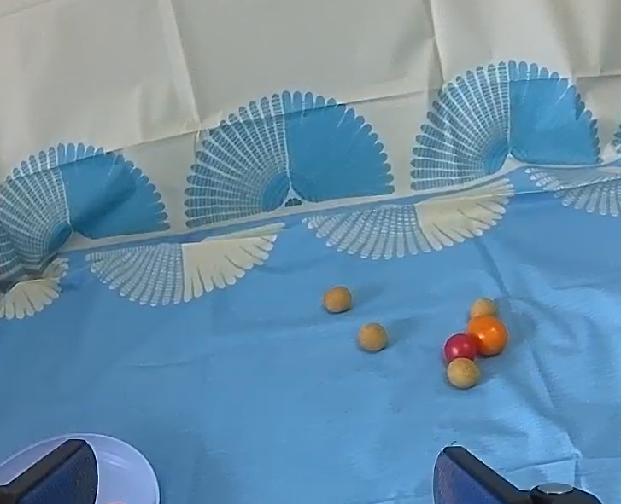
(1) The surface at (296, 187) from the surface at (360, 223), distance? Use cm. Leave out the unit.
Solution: 10.1
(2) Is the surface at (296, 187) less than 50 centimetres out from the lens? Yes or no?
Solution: No.
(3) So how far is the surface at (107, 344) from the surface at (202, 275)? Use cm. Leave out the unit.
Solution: 14.7
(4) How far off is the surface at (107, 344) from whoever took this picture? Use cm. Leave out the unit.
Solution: 69.4
